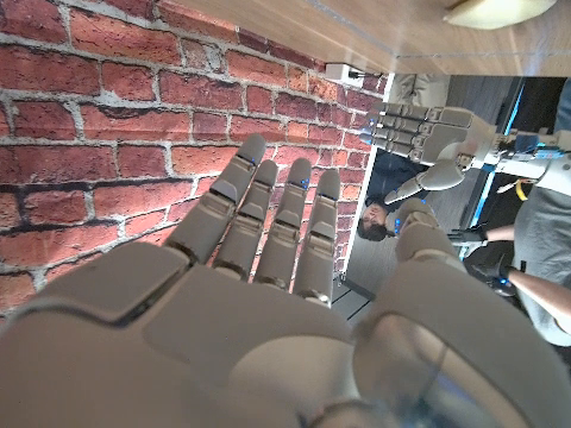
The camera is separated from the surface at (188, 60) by 58cm.
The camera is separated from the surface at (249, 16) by 56cm.
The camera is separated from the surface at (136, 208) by 56cm.
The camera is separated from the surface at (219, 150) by 65cm.
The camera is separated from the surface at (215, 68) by 62cm.
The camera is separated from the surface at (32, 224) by 48cm.
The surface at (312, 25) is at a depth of 56cm.
